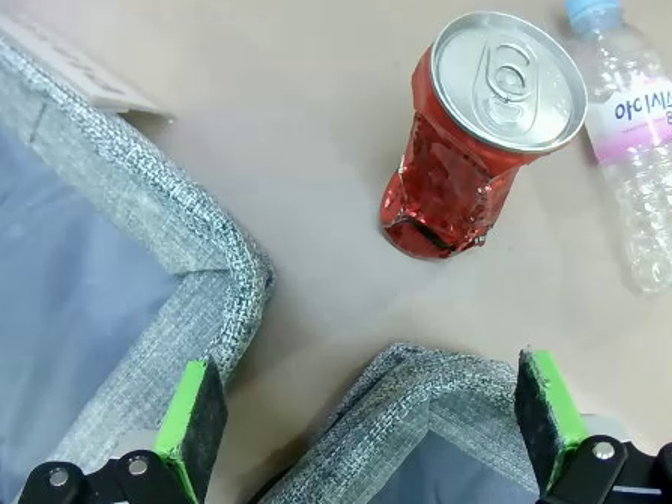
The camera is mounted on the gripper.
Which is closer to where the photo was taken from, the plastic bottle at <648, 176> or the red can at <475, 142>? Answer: the red can
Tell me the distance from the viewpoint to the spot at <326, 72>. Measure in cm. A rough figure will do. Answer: 27 centimeters
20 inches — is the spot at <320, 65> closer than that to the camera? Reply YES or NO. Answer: YES
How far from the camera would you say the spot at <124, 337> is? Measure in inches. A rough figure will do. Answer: 9 inches
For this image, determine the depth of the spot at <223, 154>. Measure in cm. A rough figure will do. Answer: 26 centimeters
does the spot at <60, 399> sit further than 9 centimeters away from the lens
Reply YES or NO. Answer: YES
